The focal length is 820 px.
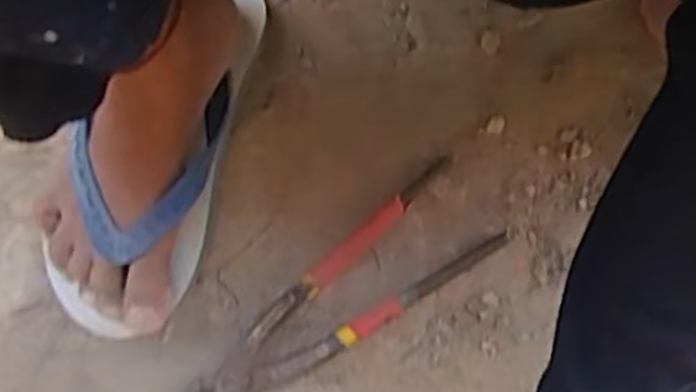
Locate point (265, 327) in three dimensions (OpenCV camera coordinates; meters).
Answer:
(-0.050, 0.079, 0.501)

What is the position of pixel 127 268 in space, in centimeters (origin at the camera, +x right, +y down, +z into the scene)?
(-13.1, 4.3, 50.0)

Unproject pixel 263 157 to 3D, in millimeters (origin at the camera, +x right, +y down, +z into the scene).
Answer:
(-56, -26, 548)

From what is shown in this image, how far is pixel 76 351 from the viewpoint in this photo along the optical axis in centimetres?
51.9

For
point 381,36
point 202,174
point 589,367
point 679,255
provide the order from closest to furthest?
point 679,255 → point 589,367 → point 202,174 → point 381,36

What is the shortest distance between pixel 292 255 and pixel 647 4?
0.293 metres

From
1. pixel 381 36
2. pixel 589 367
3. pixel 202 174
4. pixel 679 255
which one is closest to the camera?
pixel 679 255

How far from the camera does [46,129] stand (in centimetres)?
41.4

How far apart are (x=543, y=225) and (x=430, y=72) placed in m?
0.128

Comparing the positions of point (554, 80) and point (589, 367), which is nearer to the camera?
point (589, 367)

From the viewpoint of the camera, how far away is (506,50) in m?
0.552

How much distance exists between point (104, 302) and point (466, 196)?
0.234m

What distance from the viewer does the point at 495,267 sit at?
0.521m

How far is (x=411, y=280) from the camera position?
0.524 meters

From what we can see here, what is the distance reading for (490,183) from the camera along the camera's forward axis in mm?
533

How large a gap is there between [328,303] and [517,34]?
0.223 metres

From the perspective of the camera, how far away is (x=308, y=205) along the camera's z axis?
541mm

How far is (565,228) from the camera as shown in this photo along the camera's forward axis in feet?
1.725

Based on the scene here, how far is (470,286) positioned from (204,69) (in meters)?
0.215

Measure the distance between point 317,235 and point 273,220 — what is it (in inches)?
1.19

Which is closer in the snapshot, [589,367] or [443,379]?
[589,367]

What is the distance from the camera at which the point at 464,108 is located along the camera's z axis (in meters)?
0.546

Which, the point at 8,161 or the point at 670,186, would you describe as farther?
the point at 8,161
